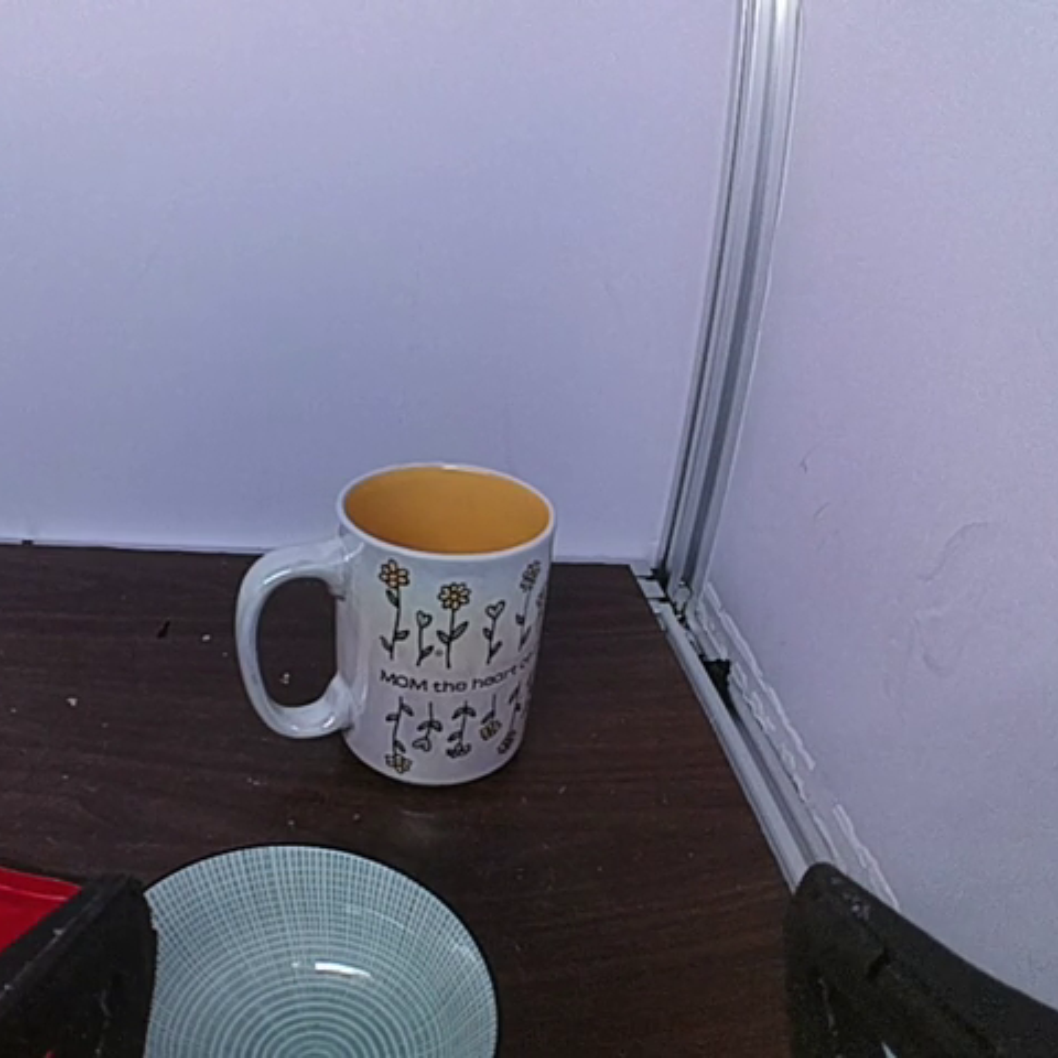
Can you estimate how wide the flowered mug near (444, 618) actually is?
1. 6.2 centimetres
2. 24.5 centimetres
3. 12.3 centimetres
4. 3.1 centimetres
3.
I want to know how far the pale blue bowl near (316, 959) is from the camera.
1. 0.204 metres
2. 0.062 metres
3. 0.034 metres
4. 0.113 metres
1.
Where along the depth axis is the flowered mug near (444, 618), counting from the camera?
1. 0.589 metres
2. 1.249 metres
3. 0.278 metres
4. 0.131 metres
3.
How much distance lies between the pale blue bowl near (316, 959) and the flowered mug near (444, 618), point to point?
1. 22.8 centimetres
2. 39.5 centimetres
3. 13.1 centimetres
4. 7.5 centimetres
3.
